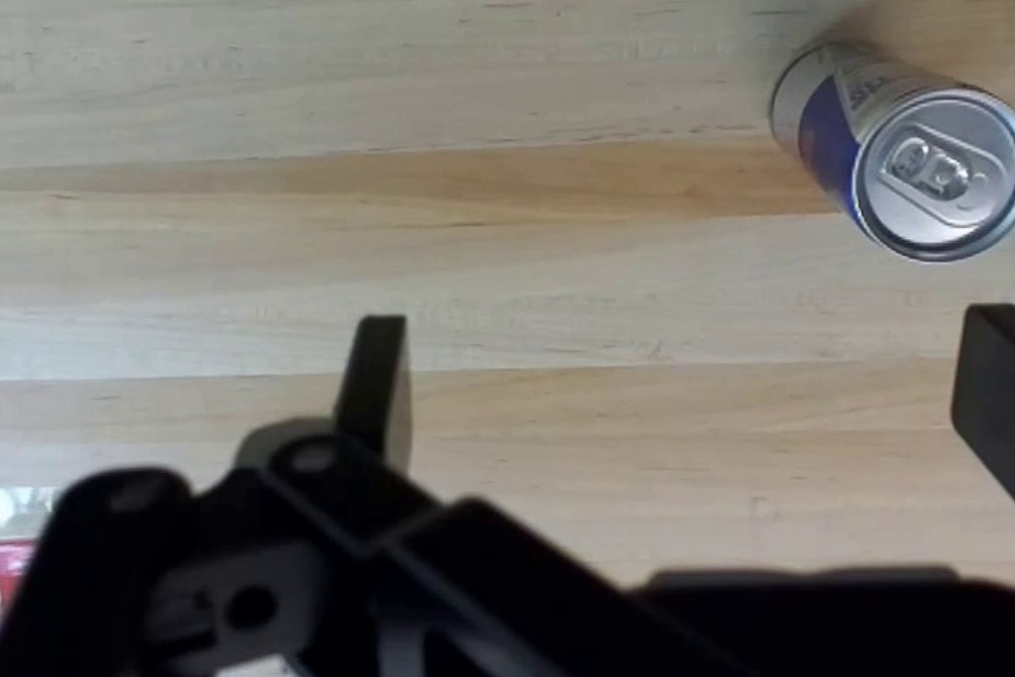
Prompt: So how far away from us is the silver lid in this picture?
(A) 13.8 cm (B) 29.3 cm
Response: (B)

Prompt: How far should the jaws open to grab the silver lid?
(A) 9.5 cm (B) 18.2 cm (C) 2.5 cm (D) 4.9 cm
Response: (D)

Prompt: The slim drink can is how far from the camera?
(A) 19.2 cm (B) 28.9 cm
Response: (B)

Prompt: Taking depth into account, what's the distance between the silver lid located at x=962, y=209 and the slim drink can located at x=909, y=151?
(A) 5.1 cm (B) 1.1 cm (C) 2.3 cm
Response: (C)

